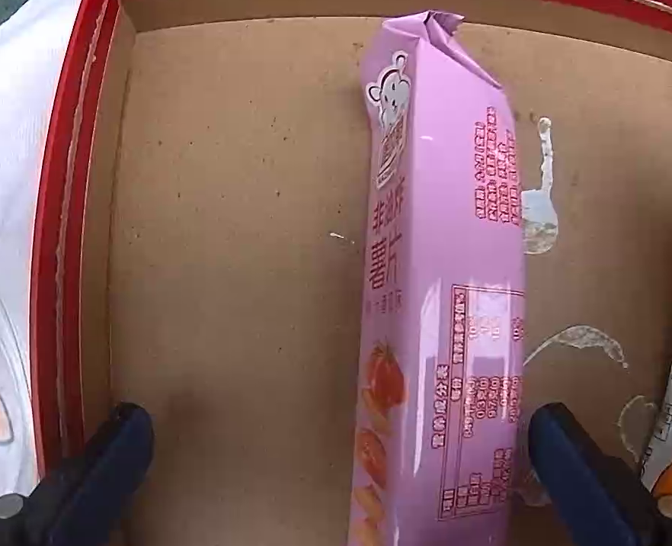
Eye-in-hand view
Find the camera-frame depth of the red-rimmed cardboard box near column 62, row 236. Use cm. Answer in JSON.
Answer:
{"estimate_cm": 10.8}
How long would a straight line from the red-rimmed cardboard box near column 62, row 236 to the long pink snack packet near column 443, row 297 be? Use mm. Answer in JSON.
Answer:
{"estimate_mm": 97}
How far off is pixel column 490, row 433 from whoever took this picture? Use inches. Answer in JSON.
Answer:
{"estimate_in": 3.9}
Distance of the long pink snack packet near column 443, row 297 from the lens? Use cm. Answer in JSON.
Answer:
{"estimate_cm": 10.0}
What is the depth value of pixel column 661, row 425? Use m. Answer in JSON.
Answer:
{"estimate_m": 0.130}
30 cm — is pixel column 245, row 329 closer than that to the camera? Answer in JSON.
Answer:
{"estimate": true}
